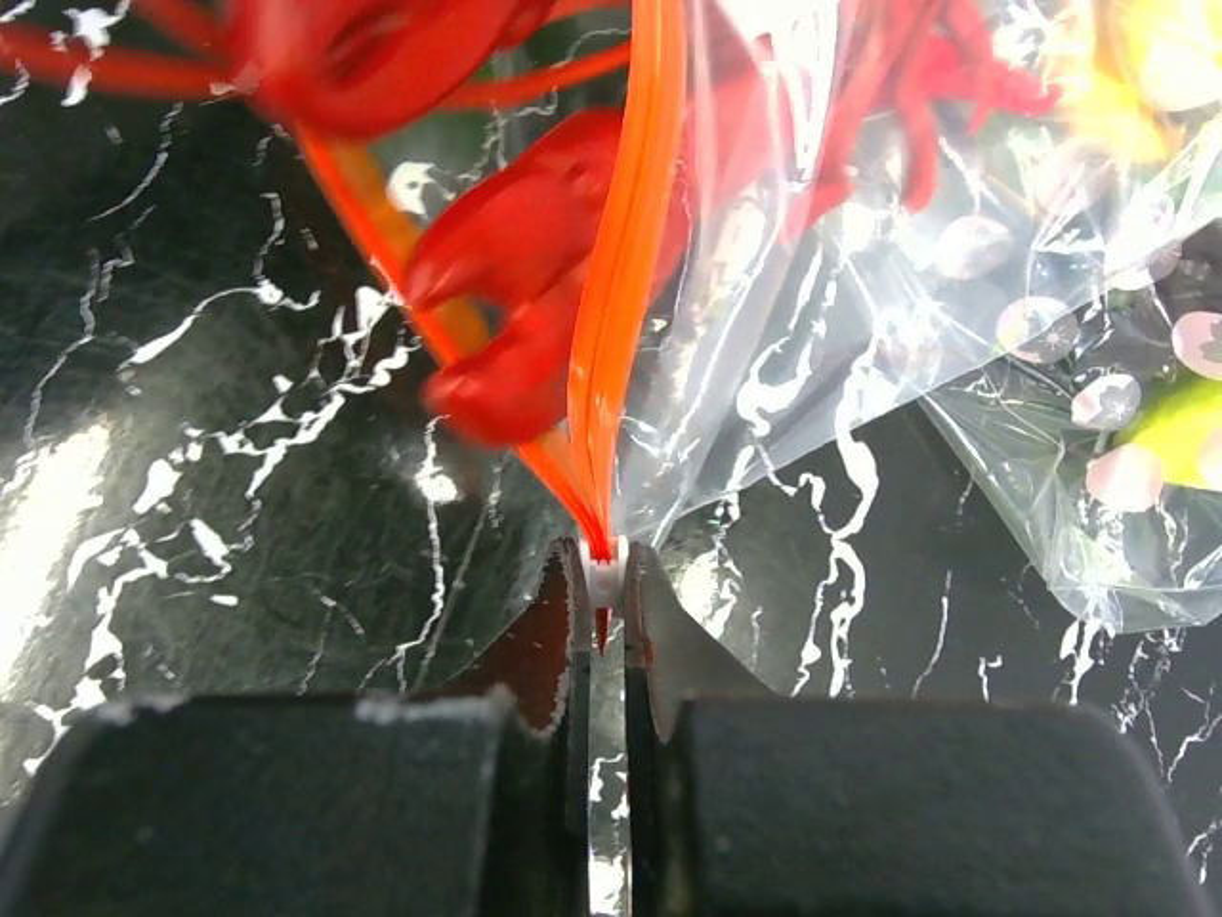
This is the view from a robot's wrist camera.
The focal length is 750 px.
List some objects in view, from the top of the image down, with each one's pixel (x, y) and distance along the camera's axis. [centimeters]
yellow toy: [1119, 67]; 23.6 cm
red plastic toy: [520, 241]; 12.3 cm
clear plastic bag: [766, 350]; 25.9 cm
clear plastic bag: [1098, 440]; 28.2 cm

